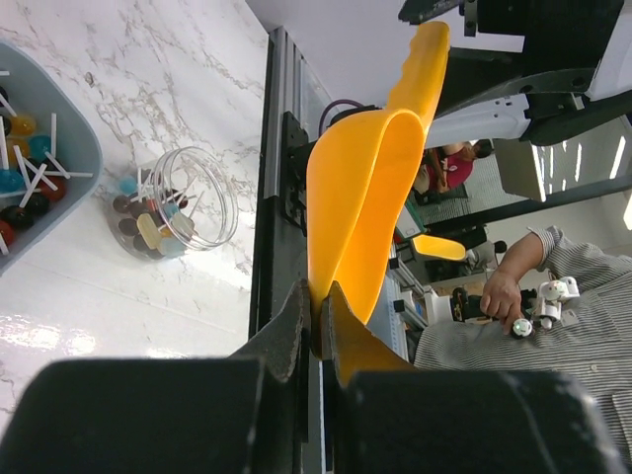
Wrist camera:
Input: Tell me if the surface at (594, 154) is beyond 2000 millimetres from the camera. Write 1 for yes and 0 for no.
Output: 1
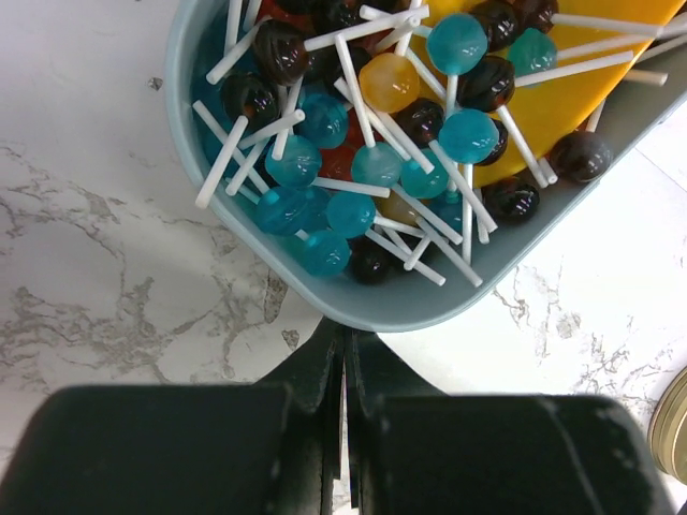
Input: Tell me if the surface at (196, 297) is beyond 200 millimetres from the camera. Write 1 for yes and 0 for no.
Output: 0
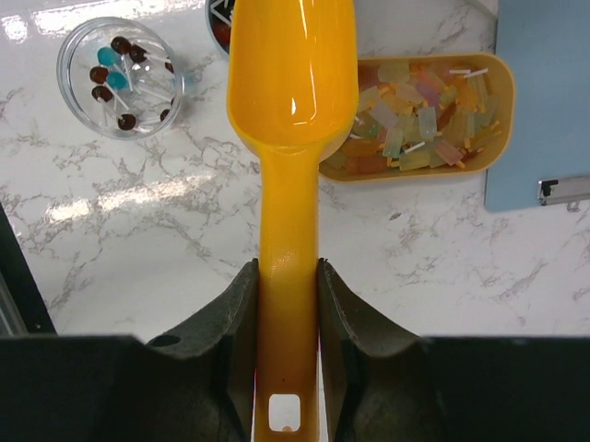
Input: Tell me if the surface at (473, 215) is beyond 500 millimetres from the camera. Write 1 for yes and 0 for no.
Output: 0
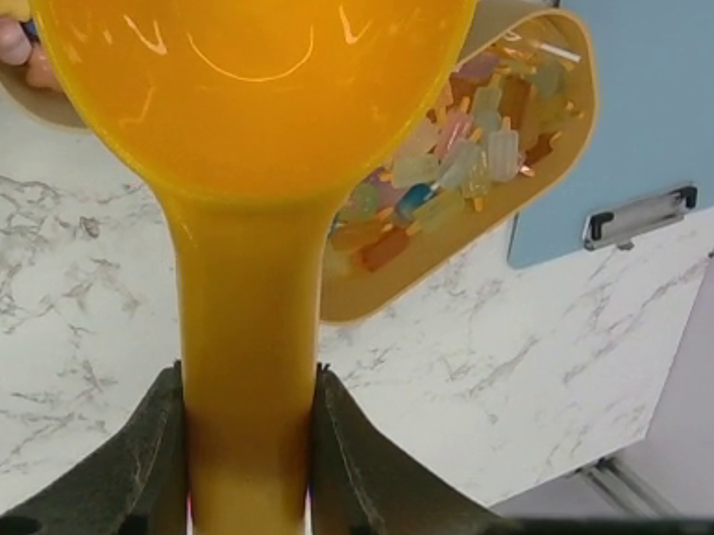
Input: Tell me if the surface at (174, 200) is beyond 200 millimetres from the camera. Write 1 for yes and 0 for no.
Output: 0
